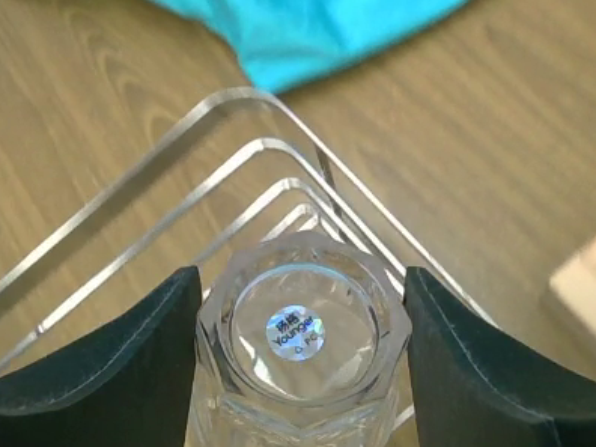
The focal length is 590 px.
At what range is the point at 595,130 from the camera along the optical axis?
0.274m

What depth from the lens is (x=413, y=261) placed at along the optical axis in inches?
11.22

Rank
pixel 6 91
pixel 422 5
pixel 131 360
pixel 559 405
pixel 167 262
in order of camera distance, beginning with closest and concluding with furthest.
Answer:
pixel 559 405 < pixel 131 360 < pixel 422 5 < pixel 167 262 < pixel 6 91

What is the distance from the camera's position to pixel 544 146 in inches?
11.01

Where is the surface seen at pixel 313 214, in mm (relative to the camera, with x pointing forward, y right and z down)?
(306, 9, -5)

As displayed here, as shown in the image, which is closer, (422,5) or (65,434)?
(65,434)

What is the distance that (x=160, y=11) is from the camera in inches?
14.89

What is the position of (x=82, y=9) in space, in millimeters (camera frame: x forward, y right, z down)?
(400, -145, -144)

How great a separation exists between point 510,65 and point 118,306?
0.245 metres

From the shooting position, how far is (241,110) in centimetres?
33.9

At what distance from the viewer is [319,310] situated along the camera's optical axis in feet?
0.438

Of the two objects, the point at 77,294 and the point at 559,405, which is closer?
the point at 559,405

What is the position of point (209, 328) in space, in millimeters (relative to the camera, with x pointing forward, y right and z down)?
(134, -19, 23)

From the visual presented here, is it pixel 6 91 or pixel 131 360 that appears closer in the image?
pixel 131 360

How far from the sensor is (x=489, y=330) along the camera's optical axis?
10.1 cm

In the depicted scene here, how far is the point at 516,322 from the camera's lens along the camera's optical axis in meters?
0.262

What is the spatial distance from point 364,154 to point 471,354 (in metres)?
0.224

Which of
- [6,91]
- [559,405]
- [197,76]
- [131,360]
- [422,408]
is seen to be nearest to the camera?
[559,405]

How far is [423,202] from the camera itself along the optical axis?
11.46 inches

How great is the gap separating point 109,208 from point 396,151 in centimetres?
16.9

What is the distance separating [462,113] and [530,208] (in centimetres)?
6.0

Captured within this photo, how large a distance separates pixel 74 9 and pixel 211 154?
6.37 inches
